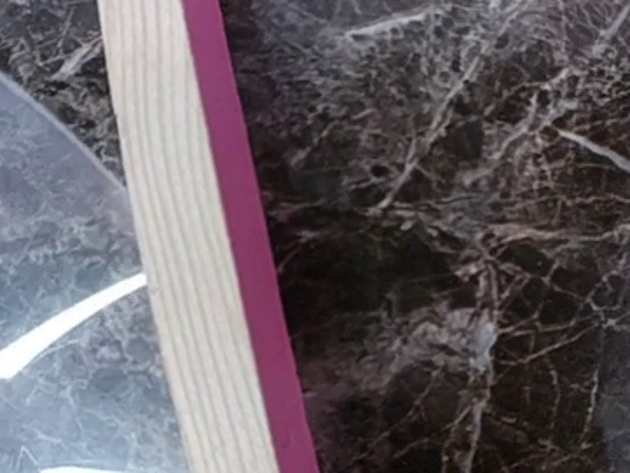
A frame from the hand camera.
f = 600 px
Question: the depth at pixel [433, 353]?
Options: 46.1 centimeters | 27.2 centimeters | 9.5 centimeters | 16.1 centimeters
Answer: 9.5 centimeters

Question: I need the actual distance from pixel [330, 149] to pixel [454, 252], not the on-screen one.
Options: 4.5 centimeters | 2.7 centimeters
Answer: 2.7 centimeters

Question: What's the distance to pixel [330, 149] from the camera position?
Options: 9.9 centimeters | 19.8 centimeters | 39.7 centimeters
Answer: 9.9 centimeters

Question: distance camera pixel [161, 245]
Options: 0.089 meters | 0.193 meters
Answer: 0.089 meters

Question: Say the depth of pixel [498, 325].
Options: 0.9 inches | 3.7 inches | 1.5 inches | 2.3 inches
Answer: 3.7 inches

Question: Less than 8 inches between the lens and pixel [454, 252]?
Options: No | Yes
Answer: Yes

